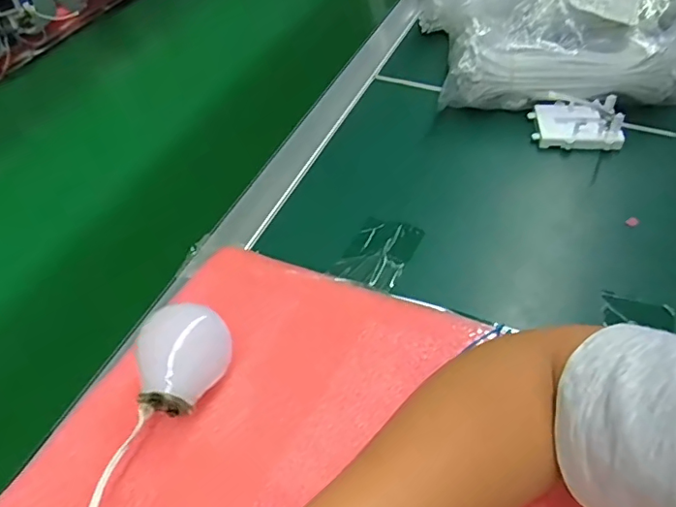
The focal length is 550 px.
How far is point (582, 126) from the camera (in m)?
0.554
